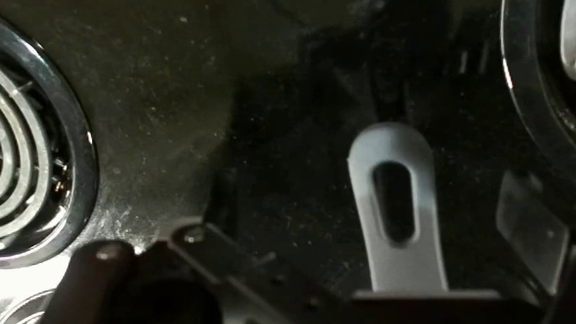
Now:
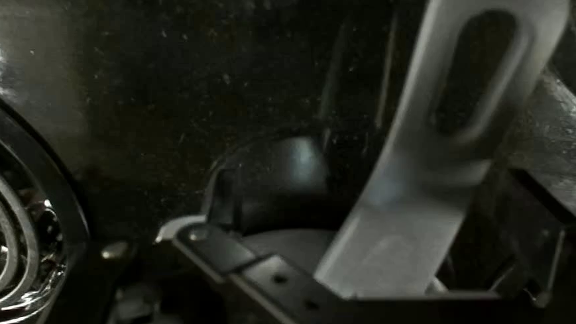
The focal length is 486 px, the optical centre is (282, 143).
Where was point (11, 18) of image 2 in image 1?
hidden
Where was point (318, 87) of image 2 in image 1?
hidden
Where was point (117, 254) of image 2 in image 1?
on the gripper
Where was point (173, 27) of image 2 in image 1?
[300, 238]
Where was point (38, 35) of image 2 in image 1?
hidden
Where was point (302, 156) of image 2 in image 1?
hidden
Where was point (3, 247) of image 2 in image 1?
out of view
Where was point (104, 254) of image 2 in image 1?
on the gripper
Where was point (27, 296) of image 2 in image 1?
out of view
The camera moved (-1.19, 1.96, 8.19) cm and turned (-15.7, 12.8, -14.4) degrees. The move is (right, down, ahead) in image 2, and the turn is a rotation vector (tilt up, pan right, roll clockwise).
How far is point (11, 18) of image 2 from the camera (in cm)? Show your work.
In image 1: hidden, so can't triangulate
Estimated depth: about 21.6 cm
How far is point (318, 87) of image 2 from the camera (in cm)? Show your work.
In image 1: hidden, so can't triangulate
Estimated depth: about 21.9 cm
